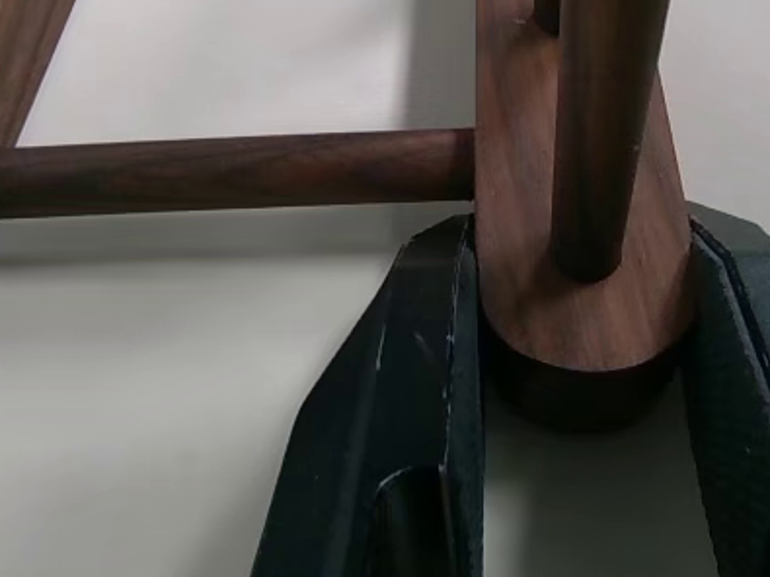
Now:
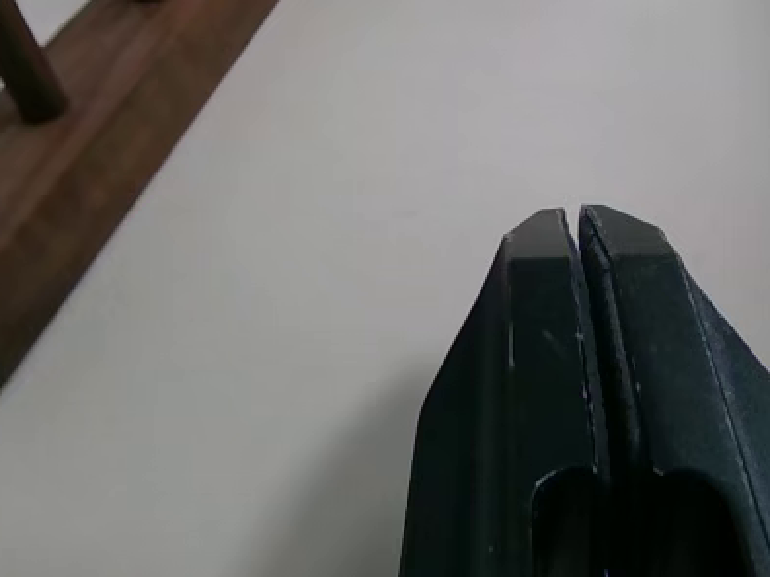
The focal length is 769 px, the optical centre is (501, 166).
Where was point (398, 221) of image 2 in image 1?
hidden
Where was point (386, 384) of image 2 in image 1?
hidden
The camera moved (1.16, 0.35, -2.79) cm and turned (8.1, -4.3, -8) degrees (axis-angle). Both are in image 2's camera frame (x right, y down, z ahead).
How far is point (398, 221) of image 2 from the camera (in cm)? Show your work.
Match in image 1: hidden, so can't triangulate
Depth ≈ 14.4 cm
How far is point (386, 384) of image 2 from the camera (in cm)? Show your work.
Match in image 1: hidden, so can't triangulate
Depth ≈ 12.1 cm
